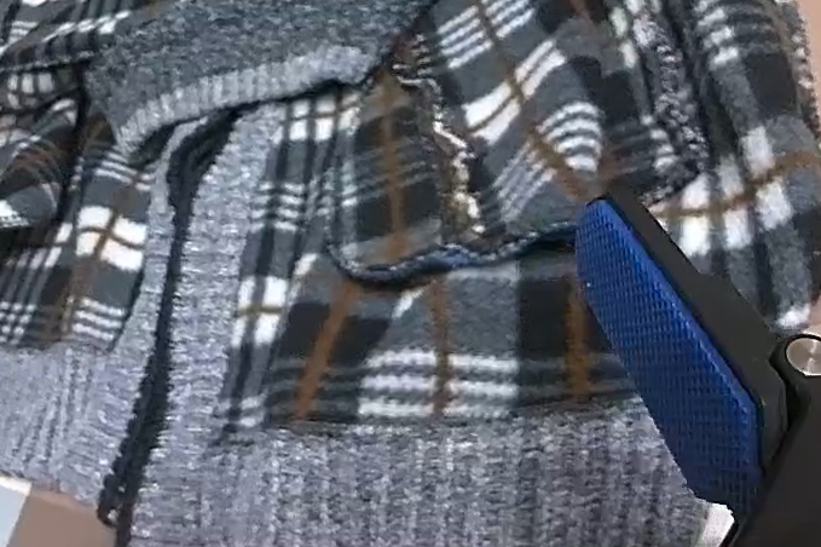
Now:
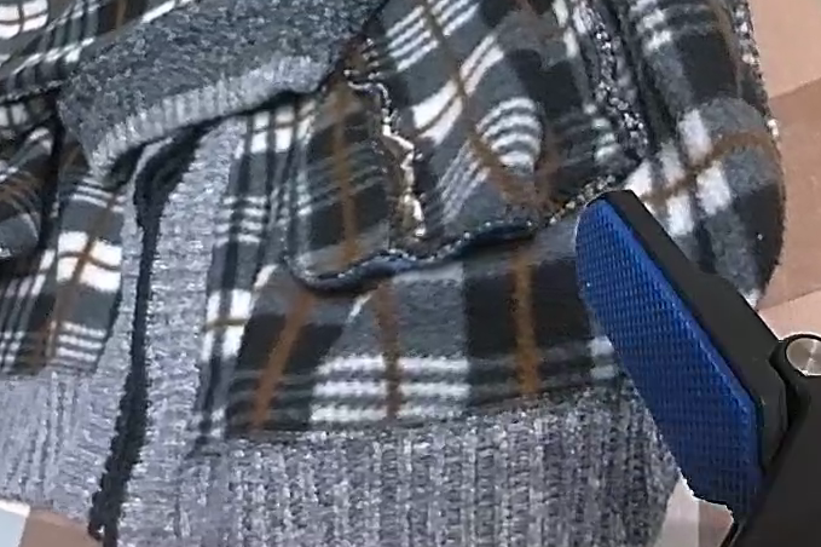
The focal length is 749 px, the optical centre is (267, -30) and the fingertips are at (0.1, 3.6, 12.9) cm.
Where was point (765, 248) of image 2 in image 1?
[820, 265]
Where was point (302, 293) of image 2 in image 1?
[347, 284]
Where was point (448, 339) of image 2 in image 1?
[499, 338]
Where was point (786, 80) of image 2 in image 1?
out of view
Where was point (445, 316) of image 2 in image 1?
[497, 315]
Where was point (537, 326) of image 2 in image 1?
[588, 330]
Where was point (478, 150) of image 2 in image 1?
[541, 152]
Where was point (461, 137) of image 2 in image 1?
[519, 138]
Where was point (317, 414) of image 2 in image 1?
[365, 407]
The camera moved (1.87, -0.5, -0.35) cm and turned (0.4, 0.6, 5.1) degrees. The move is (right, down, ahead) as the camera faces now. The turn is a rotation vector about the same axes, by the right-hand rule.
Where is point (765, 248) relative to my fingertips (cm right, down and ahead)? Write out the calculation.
Same point in image 1: (820, 265)
Lens distortion: too large to triangulate
Depth ≈ 12.4 cm
Right of the camera ≈ 10.5 cm
Down from the camera ≈ 5.8 cm
Offset = (right, down, depth) - fingertips = (10.5, 5.8, 12.4) - (0.1, 3.6, 12.9) = (10.4, 2.2, -0.5) cm
Would the fingertips close on that exact spot? no
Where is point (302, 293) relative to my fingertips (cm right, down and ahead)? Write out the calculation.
Same point in image 1: (347, 284)
Lens distortion: too large to triangulate
Depth ≈ 20.6 cm
Right of the camera ≈ 1.0 cm
Down from the camera ≈ 9.5 cm
Offset = (right, down, depth) - fingertips = (1.0, 9.5, 20.6) - (0.1, 3.6, 12.9) = (0.9, 5.9, 7.7) cm
Would the fingertips close on that exact spot? no
